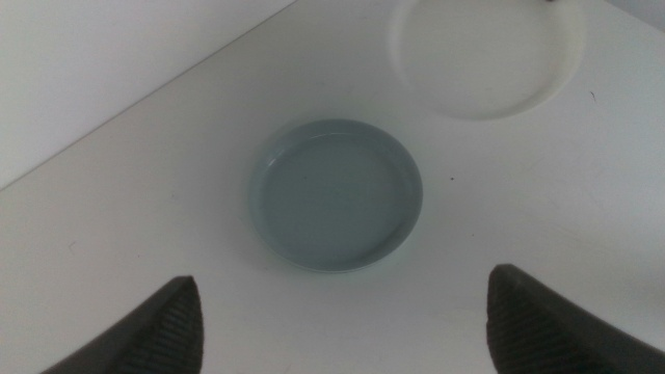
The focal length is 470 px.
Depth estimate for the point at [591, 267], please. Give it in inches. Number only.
18.3
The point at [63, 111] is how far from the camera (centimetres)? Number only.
53.4
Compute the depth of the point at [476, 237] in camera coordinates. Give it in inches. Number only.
19.3
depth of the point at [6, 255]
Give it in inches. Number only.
20.0
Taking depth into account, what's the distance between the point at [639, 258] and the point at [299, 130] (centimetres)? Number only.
38.3
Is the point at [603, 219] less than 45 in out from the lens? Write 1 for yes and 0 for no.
1
